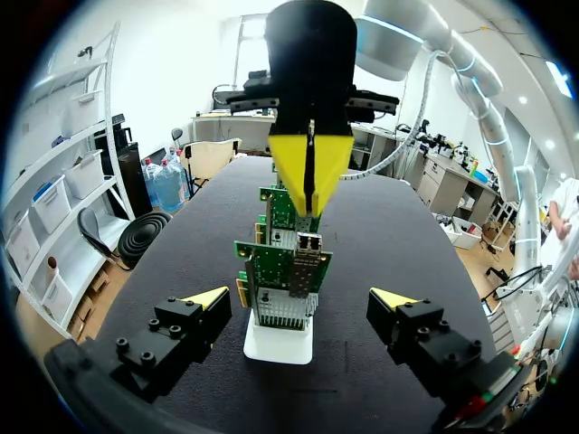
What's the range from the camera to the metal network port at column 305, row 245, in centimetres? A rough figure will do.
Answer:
11 cm
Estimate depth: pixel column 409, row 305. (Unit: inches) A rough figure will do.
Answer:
3 in
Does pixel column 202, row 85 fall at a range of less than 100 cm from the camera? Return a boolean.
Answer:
false
